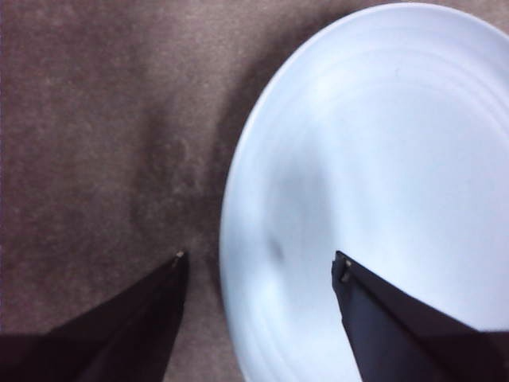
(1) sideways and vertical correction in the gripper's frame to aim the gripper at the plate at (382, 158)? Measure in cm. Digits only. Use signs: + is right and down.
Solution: 5.7, -2.7
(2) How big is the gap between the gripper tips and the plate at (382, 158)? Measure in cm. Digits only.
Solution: 7.9
